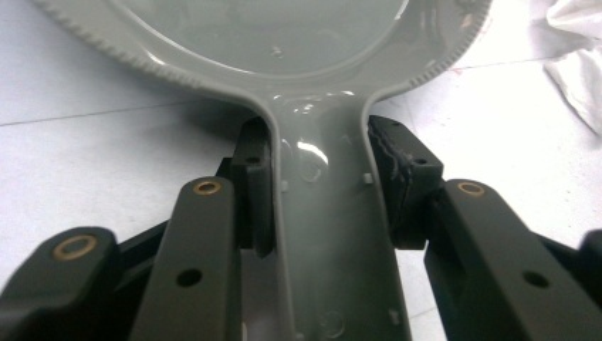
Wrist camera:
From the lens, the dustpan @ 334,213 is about 87 millimetres away.
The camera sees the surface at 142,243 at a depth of 71 millimetres.
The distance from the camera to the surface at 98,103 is 98 millimetres.
